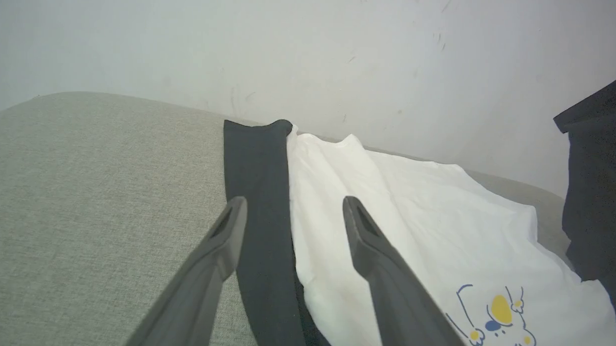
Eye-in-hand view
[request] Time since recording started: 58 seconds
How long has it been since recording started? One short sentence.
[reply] It has been 58 seconds since recording started.
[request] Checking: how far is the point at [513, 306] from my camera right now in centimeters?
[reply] 20.8 cm
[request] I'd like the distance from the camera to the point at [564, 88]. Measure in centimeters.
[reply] 56.1 cm
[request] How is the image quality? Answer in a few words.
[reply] Bright, slightly hazy
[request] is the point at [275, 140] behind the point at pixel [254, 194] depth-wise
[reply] yes
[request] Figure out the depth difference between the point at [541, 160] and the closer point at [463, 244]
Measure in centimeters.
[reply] 43.4 cm
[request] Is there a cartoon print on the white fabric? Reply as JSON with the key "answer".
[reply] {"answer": "yes"}
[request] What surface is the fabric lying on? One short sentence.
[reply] It is draped over a grey-beige, textured surface that looks upholstered.
